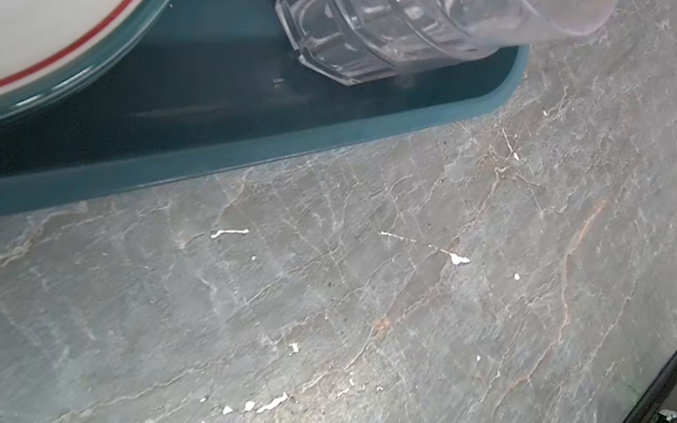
<question>So how far away from us is the spot at pixel 421,5 in this picture?</question>
<answer>157 mm</answer>
<question>So which is further, the spot at pixel 175,77 or the spot at pixel 459,351?</question>
<answer>the spot at pixel 459,351</answer>
<question>What's the distance to the spot at pixel 55,259 from the camera position?</question>
<answer>204 mm</answer>
<question>Tell me the distance from the camera to the spot at pixel 653,343.</question>
<answer>405 mm</answer>
<question>Let me know the depth of the spot at pixel 382,330.</question>
<answer>268 mm</answer>
<question>From this vantage point, how far off is the spot at pixel 167,328?</question>
<answer>221 mm</answer>
<question>The spot at pixel 55,259 from the spot at pixel 653,343, distance?</question>
<answer>444 mm</answer>
